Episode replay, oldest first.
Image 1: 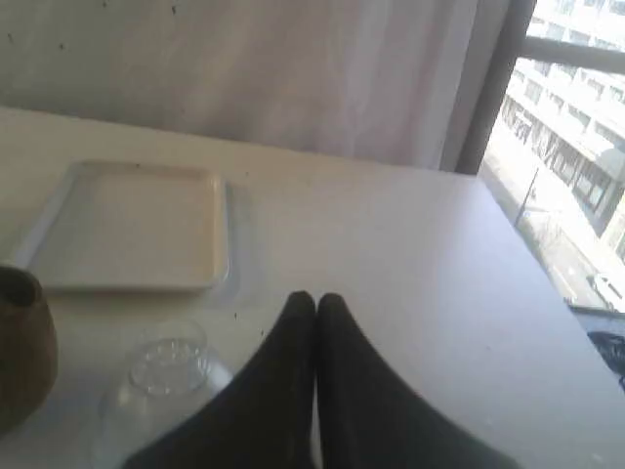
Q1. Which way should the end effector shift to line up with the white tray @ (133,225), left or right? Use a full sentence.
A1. With the gripper as reference, the white tray @ (133,225) sits to the left.

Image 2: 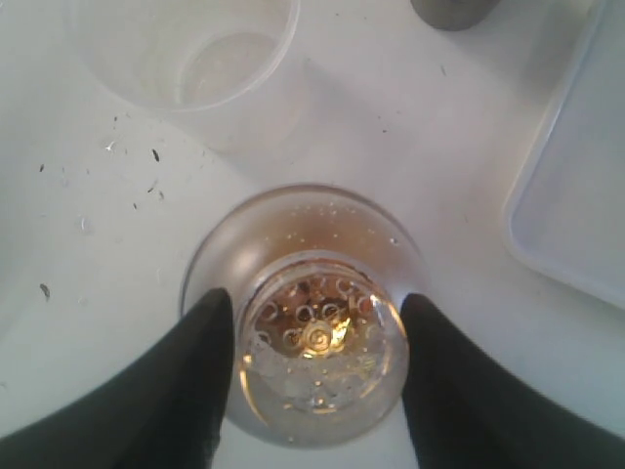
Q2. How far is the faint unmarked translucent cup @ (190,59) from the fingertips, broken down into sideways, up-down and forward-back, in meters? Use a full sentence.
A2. My fingers reach the faint unmarked translucent cup @ (190,59) once I move 0.081 meters left, 0.056 meters up and 0.244 meters forward.

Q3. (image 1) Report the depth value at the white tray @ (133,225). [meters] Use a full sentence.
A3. From where the picture was taken, the white tray @ (133,225) is about 0.502 meters away.

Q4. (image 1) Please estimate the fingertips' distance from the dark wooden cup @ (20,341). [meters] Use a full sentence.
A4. From the fingertips, the distance to the dark wooden cup @ (20,341) comes to 0.224 meters.

